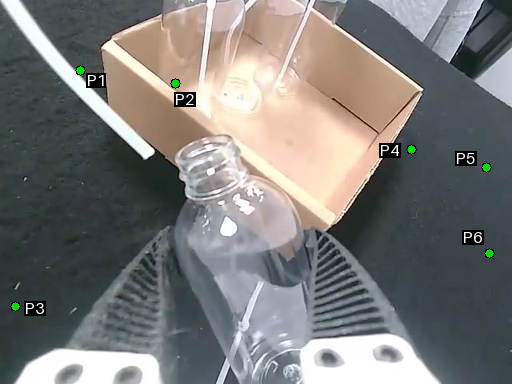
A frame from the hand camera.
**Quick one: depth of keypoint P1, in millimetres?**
around 246 millimeters

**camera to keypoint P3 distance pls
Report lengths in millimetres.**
around 165 millimeters

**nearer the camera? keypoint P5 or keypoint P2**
keypoint P2

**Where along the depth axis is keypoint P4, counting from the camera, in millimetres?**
around 296 millimeters

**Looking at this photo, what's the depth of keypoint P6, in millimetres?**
around 260 millimeters

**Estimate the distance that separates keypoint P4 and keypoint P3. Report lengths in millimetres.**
around 283 millimeters

